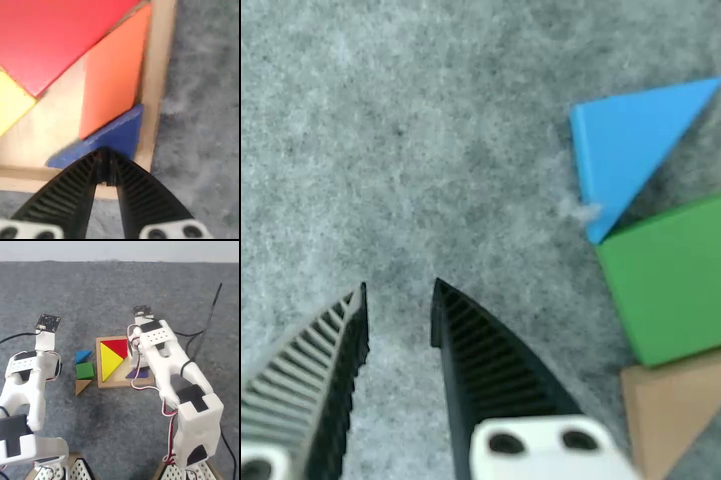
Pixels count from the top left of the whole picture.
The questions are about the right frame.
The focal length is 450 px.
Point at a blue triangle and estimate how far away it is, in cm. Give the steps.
Pixel: (629, 146)
Endpoints: (584, 103), (661, 163)
Size in pixels = sqrt((661 - 584)^2 + (163 - 103)^2) = 98 px
Real size: about 2.3 cm
Distance = focal length * real size / size in pixels = 450 * 2.3 / 98 = 10.6 cm
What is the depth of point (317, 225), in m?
0.13
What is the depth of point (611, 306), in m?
0.12
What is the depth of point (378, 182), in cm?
12.4
